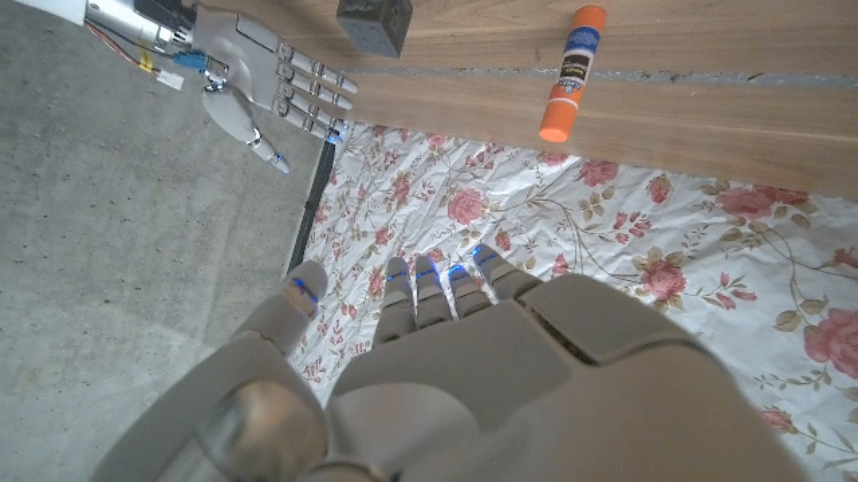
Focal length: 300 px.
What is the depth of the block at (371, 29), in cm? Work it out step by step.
Actual size ≈ 7.0 cm
Edge pixels: (343, 29), (408, 29)
Size in the image = 408 - 343 = 65 px
Distance = focal length × actual size / size in the image = 300 × 7.0 / 65 = 32.3 cm
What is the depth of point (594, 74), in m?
0.346
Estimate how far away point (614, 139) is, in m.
0.479
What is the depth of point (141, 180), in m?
0.683
